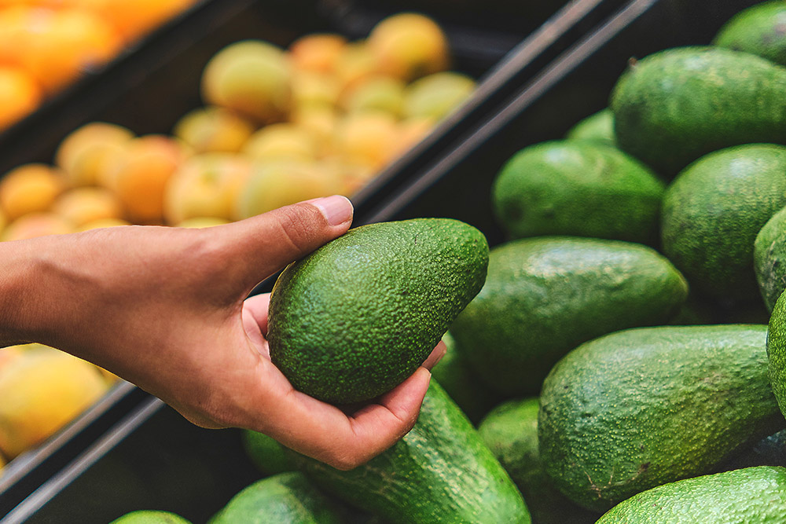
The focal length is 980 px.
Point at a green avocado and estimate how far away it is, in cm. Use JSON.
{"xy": [559, 305], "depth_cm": 51.1}
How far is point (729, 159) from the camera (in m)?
0.517
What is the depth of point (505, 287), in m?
0.521
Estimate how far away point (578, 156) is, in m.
0.563
